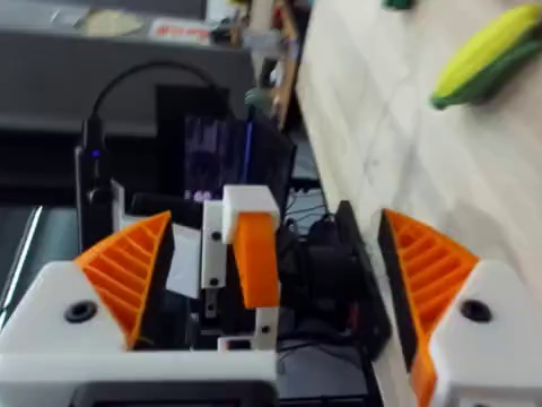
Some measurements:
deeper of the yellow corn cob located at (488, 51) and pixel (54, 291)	The yellow corn cob located at (488, 51)
